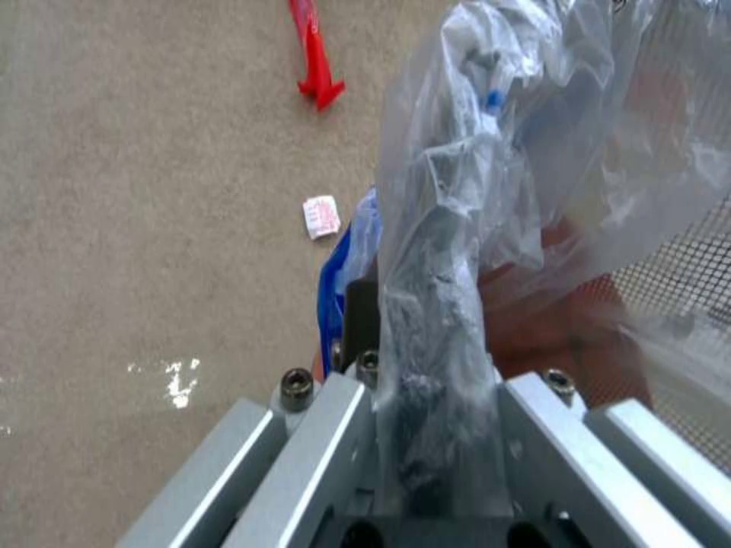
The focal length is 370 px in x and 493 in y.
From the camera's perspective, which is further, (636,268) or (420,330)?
(636,268)

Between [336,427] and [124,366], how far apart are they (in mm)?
410

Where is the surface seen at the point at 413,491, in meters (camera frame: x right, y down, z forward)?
(0.011, 0.040, 0.092)

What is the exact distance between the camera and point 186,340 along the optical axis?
42.1cm

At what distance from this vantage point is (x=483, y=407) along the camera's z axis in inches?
3.57

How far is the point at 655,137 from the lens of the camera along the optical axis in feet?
0.493

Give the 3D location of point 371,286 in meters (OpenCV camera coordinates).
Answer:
(0.001, 0.003, 0.125)

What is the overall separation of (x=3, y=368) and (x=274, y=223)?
11.76 inches

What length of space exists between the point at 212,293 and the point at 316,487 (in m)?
0.417

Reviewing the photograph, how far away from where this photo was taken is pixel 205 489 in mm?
69

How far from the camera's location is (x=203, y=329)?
1.410ft

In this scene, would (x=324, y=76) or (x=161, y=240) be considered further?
(x=324, y=76)

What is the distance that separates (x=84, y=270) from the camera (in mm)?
417

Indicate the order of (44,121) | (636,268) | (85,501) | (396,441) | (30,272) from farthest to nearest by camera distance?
1. (44,121)
2. (30,272)
3. (85,501)
4. (636,268)
5. (396,441)

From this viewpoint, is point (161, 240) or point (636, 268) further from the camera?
point (161, 240)

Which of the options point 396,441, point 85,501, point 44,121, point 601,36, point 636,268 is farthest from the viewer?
point 44,121

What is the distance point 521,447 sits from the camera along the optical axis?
0.271 feet

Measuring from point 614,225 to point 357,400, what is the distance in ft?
0.464

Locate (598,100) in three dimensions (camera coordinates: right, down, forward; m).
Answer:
(0.084, -0.047, 0.135)

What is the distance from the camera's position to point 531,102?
123 mm

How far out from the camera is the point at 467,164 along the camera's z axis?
10.5 cm

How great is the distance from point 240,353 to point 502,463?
1.274 feet

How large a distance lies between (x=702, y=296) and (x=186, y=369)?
17.13 inches
